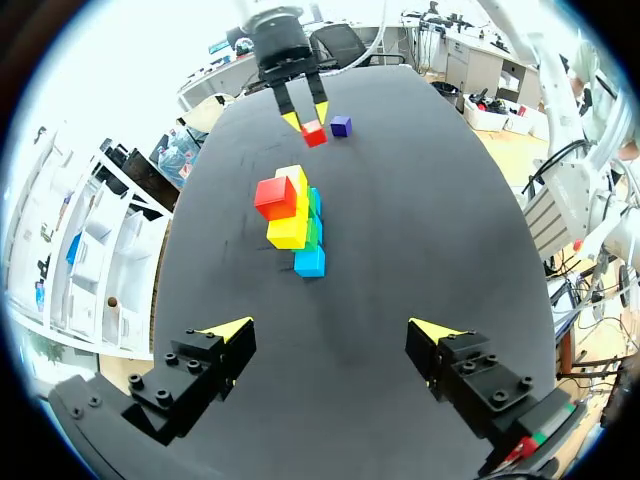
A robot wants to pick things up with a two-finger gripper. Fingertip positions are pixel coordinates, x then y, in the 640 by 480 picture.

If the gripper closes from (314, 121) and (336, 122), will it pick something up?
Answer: No

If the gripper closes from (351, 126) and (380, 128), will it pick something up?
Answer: No

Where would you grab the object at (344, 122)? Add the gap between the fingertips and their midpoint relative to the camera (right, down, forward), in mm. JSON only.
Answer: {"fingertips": [[328, 130], [356, 127]], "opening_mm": 54, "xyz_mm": [25, -227, 369]}

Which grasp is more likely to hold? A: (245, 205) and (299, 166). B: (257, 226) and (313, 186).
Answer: B

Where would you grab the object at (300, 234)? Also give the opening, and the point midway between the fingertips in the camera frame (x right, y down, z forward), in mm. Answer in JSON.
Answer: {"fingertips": [[253, 217], [317, 180]], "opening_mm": 78, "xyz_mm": [-47, -49, 214]}

